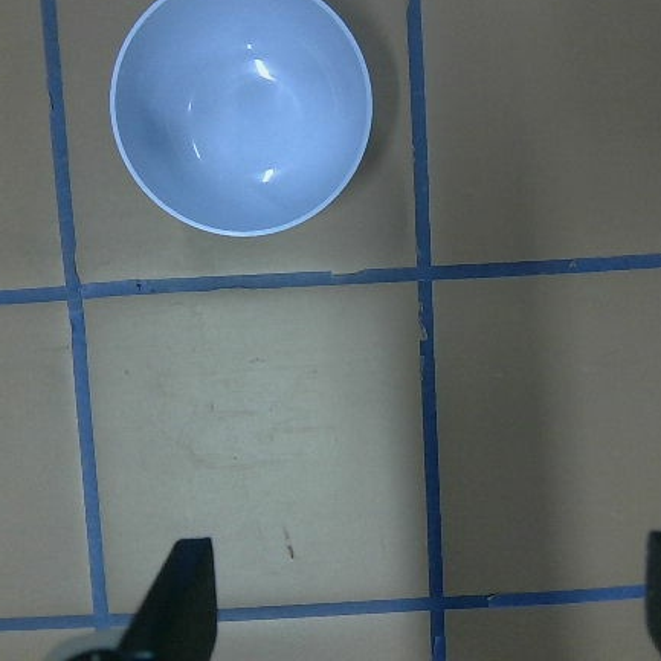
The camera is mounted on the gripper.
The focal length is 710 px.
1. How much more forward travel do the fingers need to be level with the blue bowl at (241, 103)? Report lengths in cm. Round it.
Something like 32 centimeters.
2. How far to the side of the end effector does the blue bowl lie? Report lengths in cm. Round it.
For the blue bowl: 10 centimeters left.
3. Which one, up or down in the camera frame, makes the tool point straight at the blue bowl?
The gripper should go up.
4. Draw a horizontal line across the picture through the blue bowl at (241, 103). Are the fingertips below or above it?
The fingertips appear below the blue bowl at (241, 103) in the picture.
